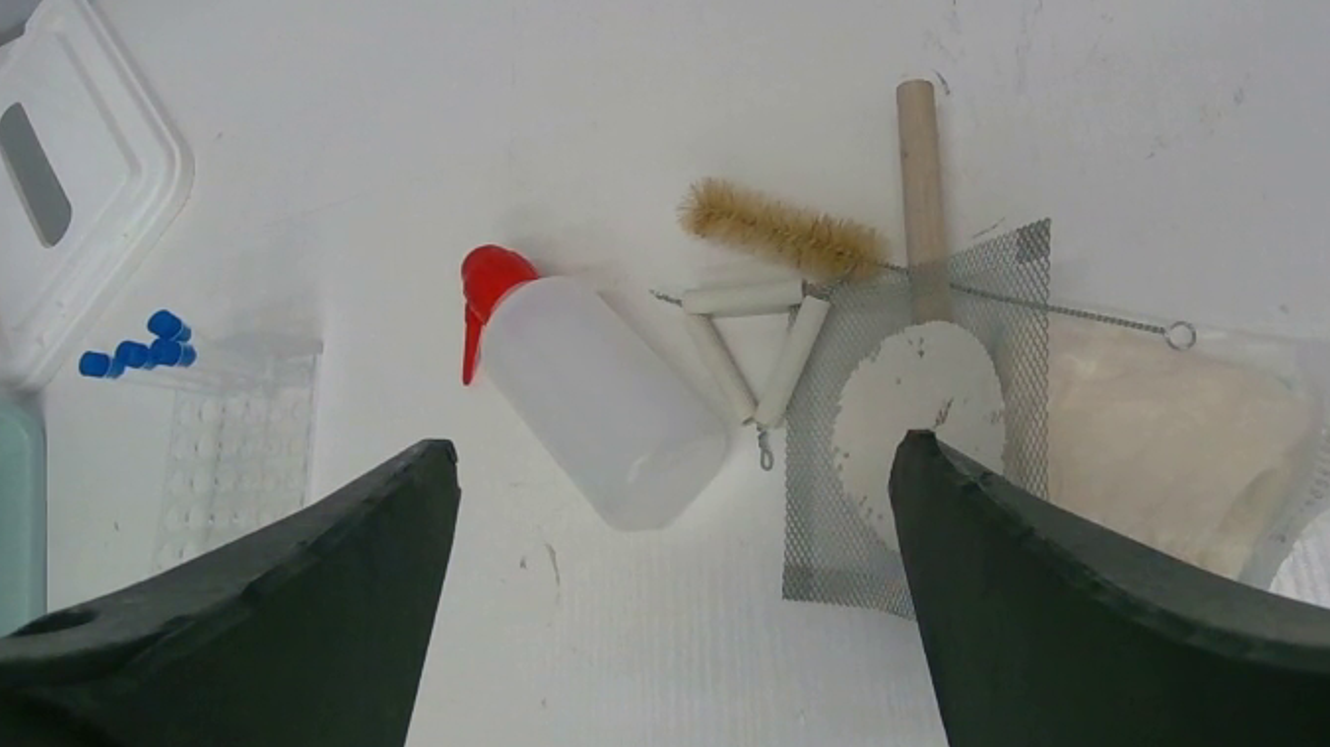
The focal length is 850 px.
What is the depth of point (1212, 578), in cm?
8.6
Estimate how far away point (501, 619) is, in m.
0.385
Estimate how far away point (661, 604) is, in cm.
35.4
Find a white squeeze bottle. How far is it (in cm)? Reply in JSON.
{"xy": [629, 432], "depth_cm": 31.9}
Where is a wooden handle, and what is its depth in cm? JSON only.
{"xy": [915, 95], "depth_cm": 31.2}
